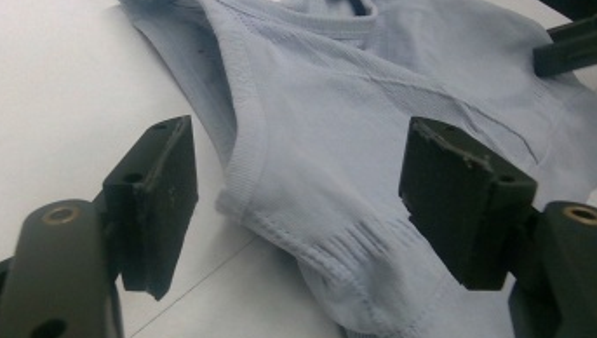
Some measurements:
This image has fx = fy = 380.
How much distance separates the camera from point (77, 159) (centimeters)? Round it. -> 18
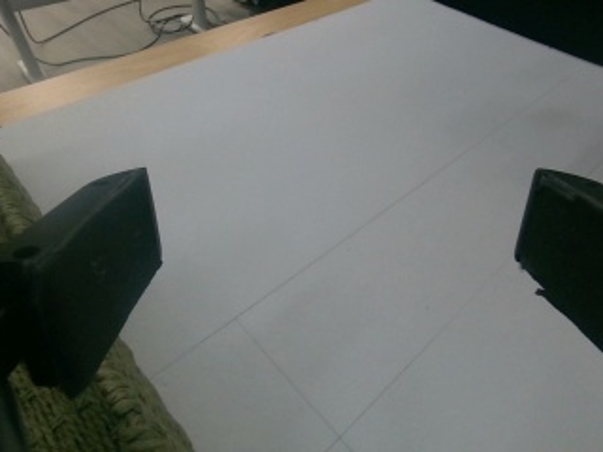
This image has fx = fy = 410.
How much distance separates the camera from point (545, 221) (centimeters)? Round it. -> 8
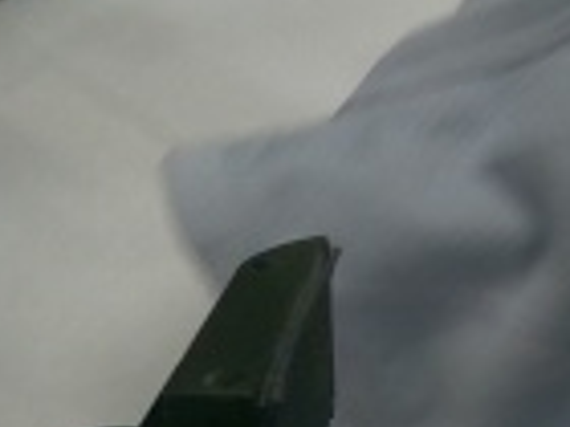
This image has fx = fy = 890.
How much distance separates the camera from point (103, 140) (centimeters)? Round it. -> 33
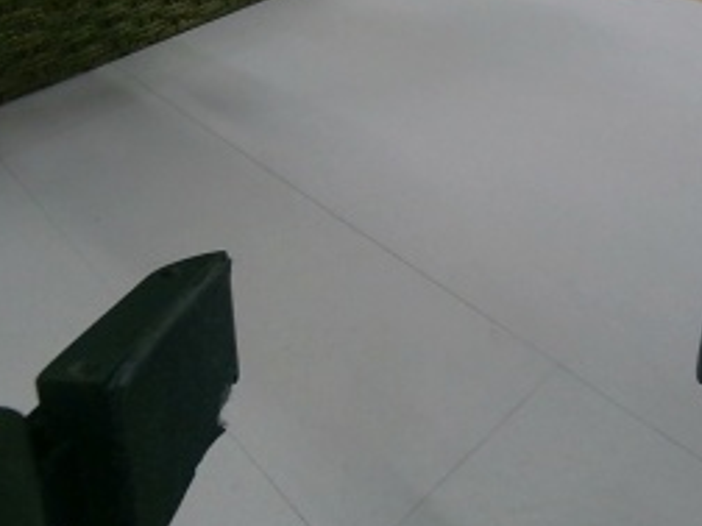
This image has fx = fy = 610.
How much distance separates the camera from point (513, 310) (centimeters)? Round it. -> 22
